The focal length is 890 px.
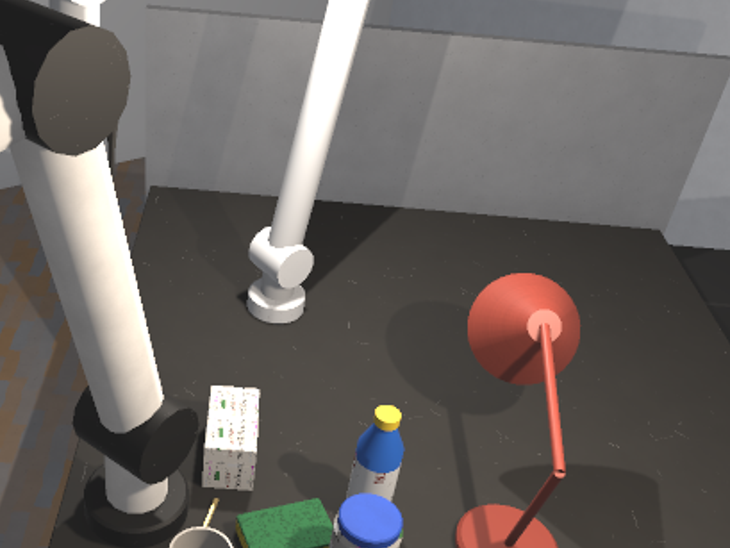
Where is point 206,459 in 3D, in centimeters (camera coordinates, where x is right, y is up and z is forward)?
(-19.8, -23.2, 108.2)

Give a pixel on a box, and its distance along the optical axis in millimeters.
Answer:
(231, 438), 1092 millimeters

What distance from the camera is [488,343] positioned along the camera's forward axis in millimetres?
1134

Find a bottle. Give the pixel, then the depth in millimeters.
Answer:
(379, 456), 1030 millimeters

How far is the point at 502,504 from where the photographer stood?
117.2 cm

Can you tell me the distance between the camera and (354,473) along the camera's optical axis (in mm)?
1066

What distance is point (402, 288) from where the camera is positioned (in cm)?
156.0

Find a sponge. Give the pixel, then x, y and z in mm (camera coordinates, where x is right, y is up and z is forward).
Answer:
[284,534], at (-95, -310, 1037)

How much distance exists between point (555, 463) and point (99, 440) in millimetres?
492

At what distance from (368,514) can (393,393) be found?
36.5 centimetres

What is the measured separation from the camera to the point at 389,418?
102.0cm

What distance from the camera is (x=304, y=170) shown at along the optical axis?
131.0cm

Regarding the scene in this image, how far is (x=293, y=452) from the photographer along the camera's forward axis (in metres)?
1.188

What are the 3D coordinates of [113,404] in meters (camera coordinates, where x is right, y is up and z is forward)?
(-0.262, -0.136, 0.896)

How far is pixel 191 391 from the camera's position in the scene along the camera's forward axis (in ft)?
4.121
